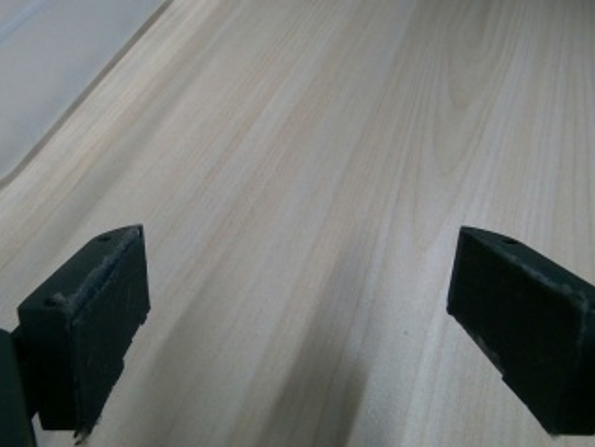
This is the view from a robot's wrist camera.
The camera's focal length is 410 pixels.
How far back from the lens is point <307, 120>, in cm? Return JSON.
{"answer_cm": 17.2}
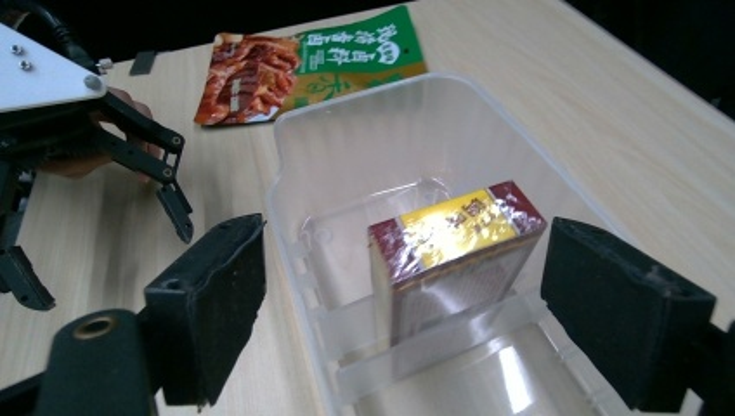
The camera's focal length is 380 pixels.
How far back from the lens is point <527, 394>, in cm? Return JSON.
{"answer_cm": 21.0}
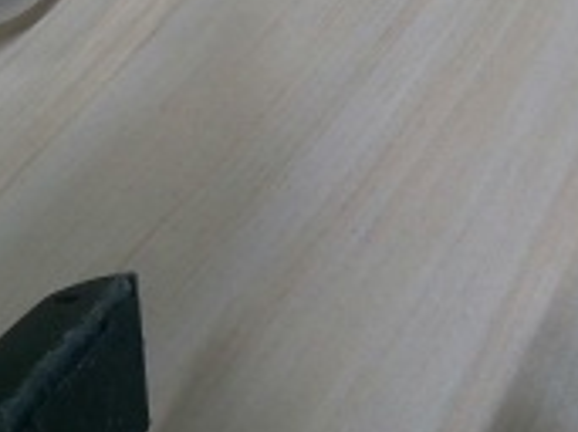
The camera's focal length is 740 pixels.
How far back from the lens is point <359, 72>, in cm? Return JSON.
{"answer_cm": 14.7}
